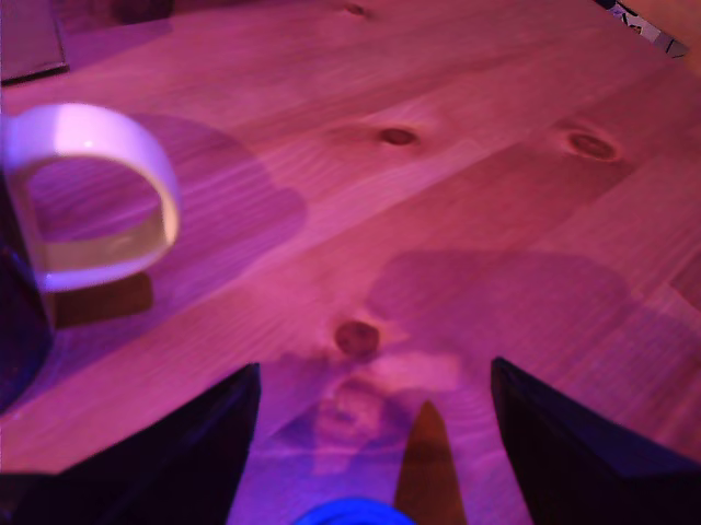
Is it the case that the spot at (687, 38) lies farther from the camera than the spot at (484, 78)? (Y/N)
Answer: Y.
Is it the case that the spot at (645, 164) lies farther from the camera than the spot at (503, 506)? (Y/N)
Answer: Y.
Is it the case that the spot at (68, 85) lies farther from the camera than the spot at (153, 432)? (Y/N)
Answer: Y.
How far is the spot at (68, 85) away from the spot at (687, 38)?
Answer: 0.459 m.
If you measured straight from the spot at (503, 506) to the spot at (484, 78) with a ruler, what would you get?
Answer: 0.212 m.
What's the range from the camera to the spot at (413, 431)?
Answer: 0.148 m.
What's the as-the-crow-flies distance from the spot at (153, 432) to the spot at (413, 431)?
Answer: 0.079 m.
